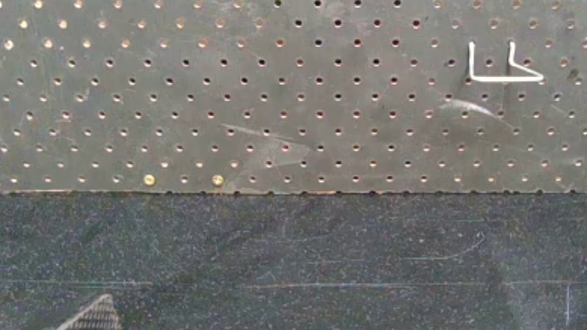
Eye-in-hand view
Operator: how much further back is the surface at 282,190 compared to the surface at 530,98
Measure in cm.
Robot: 4.9 cm
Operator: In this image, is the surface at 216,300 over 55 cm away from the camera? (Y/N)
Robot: N
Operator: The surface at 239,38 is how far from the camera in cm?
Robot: 32.6 cm
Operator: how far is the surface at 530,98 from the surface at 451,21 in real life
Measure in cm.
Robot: 8.1 cm
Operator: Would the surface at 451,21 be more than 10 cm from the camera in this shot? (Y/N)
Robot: Y
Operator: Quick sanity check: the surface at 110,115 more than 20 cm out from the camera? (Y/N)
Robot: Y
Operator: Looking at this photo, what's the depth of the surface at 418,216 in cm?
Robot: 34.9 cm
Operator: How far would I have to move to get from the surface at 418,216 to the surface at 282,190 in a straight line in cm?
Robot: 10.4 cm
